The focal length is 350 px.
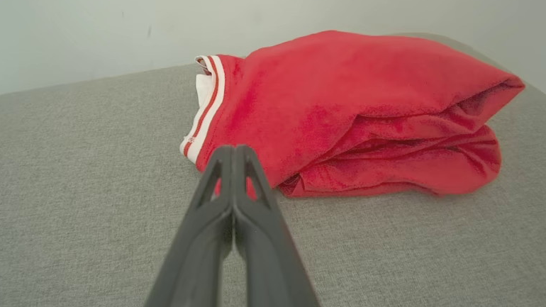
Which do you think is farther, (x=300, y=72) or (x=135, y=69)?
(x=135, y=69)

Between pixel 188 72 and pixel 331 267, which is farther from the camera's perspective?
pixel 188 72

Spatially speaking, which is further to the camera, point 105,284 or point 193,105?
point 193,105

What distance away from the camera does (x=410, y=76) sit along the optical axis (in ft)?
0.76

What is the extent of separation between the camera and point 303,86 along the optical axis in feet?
0.77

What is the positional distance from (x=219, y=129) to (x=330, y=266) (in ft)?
0.35

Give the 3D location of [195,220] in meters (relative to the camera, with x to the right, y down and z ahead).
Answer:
(-0.017, 0.014, 0.076)

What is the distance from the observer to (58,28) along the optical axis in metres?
0.50

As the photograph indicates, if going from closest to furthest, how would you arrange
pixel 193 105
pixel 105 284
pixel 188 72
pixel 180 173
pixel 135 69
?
pixel 105 284
pixel 180 173
pixel 193 105
pixel 188 72
pixel 135 69

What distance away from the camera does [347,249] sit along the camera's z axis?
219 mm

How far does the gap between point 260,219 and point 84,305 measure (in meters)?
0.17

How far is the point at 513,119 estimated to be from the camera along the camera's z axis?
1.032ft

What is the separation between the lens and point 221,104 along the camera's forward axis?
249 mm

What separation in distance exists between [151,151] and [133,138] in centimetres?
2.8

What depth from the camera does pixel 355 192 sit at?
239 mm

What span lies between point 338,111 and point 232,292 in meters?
0.12

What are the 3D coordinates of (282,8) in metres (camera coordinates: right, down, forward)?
(0.016, -0.234, 0.551)

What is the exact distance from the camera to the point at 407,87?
0.23m

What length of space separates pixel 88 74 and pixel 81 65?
1.9 centimetres

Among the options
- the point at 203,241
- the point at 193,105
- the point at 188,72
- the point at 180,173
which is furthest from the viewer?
the point at 188,72

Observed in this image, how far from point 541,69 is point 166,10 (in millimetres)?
745

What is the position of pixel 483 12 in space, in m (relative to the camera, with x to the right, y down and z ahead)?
(0.377, -0.252, 0.626)

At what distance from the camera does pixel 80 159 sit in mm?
280
